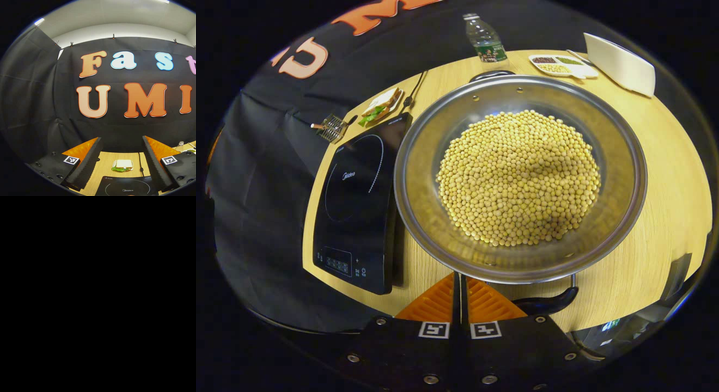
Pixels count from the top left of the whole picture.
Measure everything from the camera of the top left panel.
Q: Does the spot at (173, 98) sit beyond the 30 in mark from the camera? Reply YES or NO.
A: NO
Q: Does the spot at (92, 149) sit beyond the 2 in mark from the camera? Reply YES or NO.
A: YES
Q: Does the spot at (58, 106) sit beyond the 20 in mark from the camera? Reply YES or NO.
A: YES
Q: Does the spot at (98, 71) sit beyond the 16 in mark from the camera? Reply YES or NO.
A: YES
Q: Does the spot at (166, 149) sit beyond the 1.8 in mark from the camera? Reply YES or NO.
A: YES
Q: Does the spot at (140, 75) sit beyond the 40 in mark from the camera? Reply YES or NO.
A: NO
